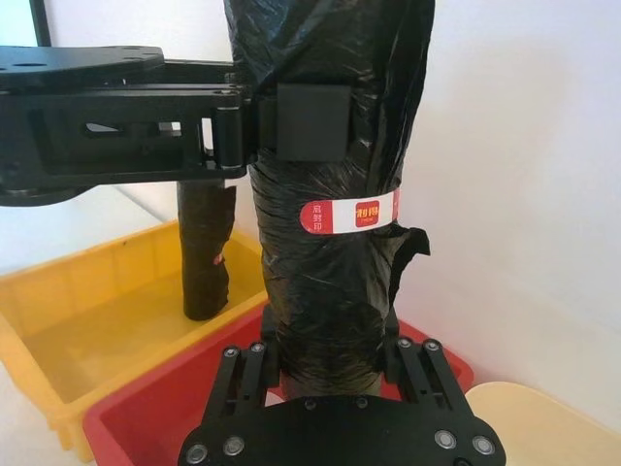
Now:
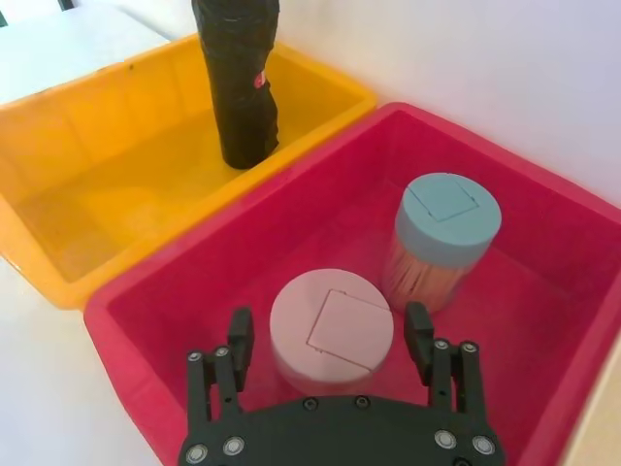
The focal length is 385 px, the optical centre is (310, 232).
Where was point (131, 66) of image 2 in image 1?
[124, 242]
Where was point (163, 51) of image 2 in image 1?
[149, 232]
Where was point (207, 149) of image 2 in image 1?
[171, 303]
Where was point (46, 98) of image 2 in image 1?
[57, 264]
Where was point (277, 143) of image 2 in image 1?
[227, 301]
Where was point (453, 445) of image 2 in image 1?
on the gripper
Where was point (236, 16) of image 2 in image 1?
[207, 223]
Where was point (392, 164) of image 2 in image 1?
hidden
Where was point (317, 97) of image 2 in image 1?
[259, 270]
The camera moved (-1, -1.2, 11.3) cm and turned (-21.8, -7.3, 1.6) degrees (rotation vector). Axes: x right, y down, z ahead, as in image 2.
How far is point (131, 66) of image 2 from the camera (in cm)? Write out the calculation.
In image 1: (124, 242)
Lens distortion: small
Without the rotation = (124, 242) rotated by (21.8, 7.3, -1.6) degrees = (171, 98)
Parallax in x = 171 - 131 = 40 px
Pixels from centre = 171 - 310 = -139 px
Depth = (focal length · move right - pixels from centre · move ahead) / parallax = (385 · (-1) - (-139) · 11.3) / 40 = (-385 - (-1570.7)) / 40 = 1185.7 / 40 = 29.6 cm
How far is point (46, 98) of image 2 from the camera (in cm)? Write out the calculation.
In image 1: (57, 264)
Lens distortion: small
Without the rotation = (57, 264) rotated by (21.8, 7.3, -1.6) degrees = (114, 123)
Parallax in x = 114 - 46 = 68 px
Pixels from centre = 114 - 310 = -196 px
Depth = (focal length · move right - pixels from centre · move ahead) / parallax = (385 · (-1) - (-196) · 11.3) / 68 = (-385 - (-2214.8)) / 68 = 1829.8 / 68 = 26.9 cm
